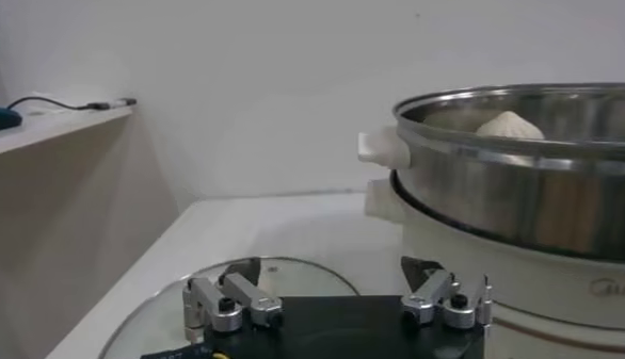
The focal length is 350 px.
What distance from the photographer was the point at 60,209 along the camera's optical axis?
0.81m

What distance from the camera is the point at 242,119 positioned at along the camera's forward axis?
0.70 m

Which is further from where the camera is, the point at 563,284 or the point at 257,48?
the point at 257,48

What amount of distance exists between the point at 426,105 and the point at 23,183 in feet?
2.91

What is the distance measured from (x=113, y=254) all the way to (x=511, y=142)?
0.90m

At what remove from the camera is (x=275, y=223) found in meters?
0.63

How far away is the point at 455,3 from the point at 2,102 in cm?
91.4

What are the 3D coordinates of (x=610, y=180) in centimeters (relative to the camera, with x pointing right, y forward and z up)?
(17.1, 20.1, -0.1)

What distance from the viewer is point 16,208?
82.1cm

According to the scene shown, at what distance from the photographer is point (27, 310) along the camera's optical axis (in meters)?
0.94

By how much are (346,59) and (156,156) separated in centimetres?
44.3

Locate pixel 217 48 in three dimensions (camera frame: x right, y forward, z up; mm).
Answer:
(-179, 658, 245)

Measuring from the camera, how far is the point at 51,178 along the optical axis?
2.579 feet

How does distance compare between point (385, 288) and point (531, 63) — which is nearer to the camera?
point (385, 288)

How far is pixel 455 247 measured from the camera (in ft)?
0.90

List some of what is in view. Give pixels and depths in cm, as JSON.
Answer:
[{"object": "baozi", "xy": [510, 124], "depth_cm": 39.0}, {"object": "lid", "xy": [172, 300], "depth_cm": 44.8}]

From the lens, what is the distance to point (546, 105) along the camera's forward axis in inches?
16.40

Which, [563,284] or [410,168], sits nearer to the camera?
[563,284]
